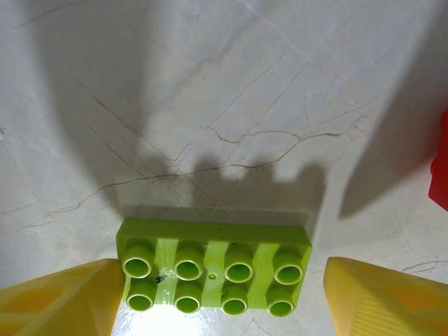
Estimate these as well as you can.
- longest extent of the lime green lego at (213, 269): 6 centimeters.
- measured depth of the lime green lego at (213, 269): 9 centimeters.
